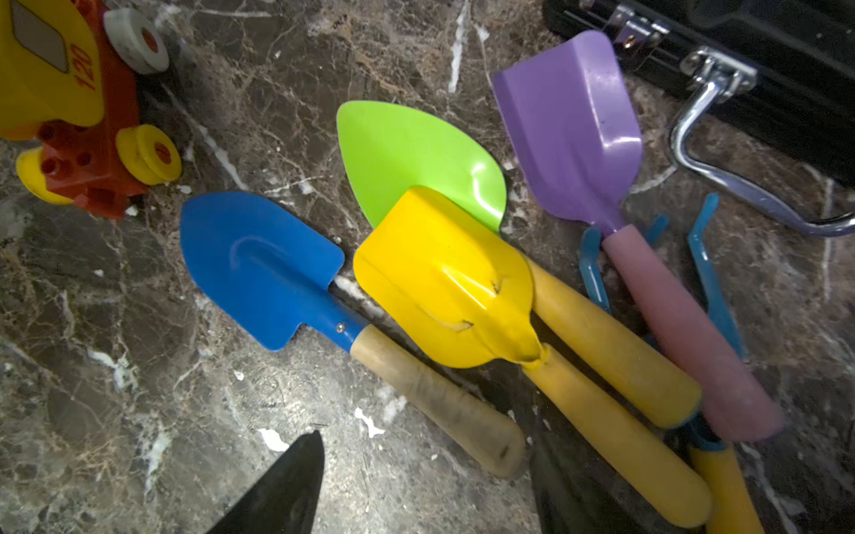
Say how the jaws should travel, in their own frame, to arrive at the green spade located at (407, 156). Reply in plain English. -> The fingertips will meet the green spade located at (407, 156) after a gripper-frame move of 1.0 centimeters left, 6.9 centimeters up and 11.0 centimeters forward.
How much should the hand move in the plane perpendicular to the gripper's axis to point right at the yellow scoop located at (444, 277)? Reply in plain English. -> 0.9 centimeters right and 2.3 centimeters up in the gripper frame.
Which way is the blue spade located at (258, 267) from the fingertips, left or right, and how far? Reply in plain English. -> 9.0 centimeters left or so.
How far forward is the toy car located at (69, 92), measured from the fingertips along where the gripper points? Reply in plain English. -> 8.7 centimeters ahead.
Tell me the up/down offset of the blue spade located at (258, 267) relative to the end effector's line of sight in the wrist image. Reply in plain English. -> Looks like 1.9 centimeters up.
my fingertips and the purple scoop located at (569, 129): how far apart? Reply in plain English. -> I estimate 16.6 centimeters.
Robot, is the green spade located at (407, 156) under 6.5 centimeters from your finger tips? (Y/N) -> N.
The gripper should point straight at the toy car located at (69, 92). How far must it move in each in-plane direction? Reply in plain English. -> It needs 15.7 centimeters left and 9.6 centimeters up.
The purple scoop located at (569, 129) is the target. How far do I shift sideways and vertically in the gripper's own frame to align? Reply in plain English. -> Aligning the claw with the purple scoop located at (569, 129) in the tool frame takes 8.0 centimeters right and 8.1 centimeters up.
